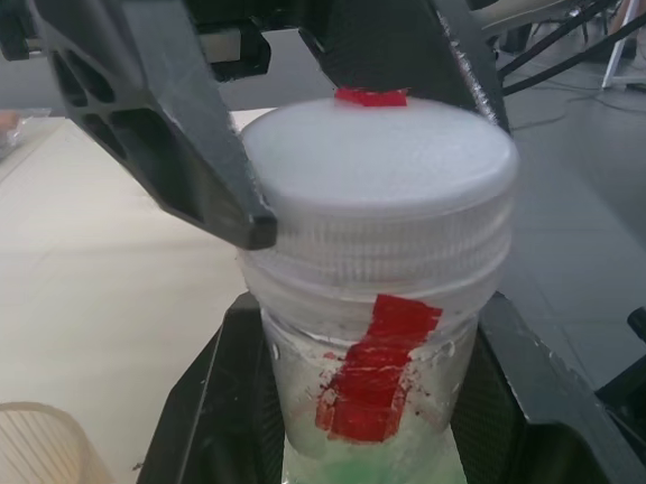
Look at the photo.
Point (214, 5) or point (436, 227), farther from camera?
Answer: point (214, 5)
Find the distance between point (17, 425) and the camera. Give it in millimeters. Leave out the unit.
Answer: 144
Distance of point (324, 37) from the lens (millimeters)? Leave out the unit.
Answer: 102
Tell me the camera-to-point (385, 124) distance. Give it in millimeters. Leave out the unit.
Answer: 61
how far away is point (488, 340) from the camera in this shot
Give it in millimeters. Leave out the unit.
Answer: 62
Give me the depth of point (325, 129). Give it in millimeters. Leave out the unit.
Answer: 61
